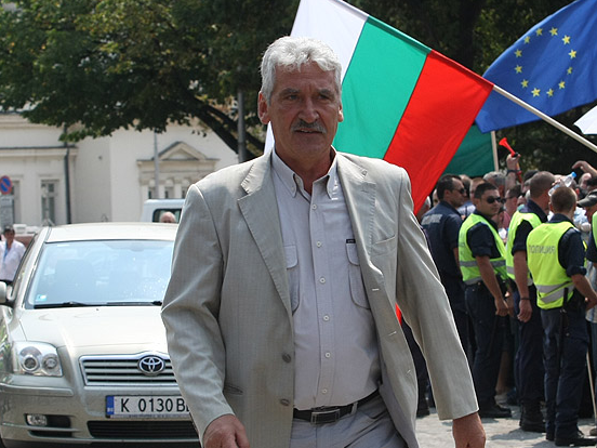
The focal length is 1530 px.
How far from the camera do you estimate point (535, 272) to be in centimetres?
1215

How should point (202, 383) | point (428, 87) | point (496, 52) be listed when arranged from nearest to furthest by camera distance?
point (202, 383)
point (428, 87)
point (496, 52)

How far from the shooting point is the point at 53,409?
10.5 meters

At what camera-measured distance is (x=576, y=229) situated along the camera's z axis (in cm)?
1206

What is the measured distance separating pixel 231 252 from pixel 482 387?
32.0ft

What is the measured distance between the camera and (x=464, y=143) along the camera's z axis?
17571 millimetres

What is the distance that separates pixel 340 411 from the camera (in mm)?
4566

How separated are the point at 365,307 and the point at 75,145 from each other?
7080cm

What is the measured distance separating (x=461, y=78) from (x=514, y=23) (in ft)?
68.5

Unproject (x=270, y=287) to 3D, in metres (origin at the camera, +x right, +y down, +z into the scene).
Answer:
(-0.08, 0.19, 4.49)

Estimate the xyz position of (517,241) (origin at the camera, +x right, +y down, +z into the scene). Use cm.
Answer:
(186, 15, 1298)

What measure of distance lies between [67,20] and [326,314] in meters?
38.4

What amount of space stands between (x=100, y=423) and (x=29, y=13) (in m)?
34.3

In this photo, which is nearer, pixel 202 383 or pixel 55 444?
pixel 202 383

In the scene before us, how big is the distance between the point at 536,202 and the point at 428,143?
244 cm

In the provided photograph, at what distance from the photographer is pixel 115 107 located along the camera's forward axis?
41.4 metres

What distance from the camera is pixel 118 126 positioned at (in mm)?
41902

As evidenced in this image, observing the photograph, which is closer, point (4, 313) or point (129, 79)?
point (4, 313)

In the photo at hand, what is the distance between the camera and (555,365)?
12306 mm

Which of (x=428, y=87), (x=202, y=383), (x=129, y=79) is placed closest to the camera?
(x=202, y=383)

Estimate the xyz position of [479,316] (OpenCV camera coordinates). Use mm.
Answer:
(1663, 849, 14037)

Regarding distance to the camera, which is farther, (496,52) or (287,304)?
(496,52)

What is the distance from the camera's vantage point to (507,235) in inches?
527
